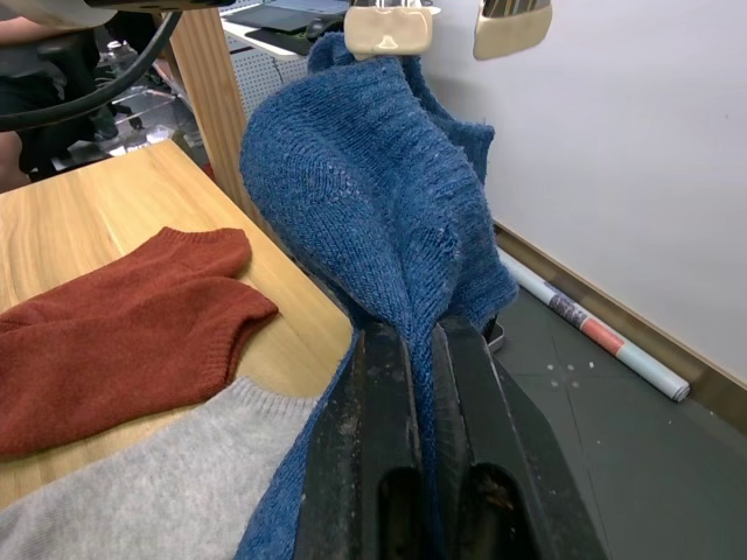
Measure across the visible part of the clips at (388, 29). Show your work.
Actual size: about 2.6 cm
Endpoints: (344, 29), (432, 29)
Size in the image = 432 - 344 = 88 px
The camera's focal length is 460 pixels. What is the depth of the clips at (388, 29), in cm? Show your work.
Depth = focal length * actual size / size in the image = 460 * 2.6 / 88 = 13.6 cm
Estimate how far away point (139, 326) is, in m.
0.30
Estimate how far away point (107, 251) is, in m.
0.38
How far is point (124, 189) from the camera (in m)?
0.46
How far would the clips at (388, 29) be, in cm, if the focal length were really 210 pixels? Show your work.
Depth = focal length * actual size / size in the image = 210 * 2.6 / 88 = 6.2 cm
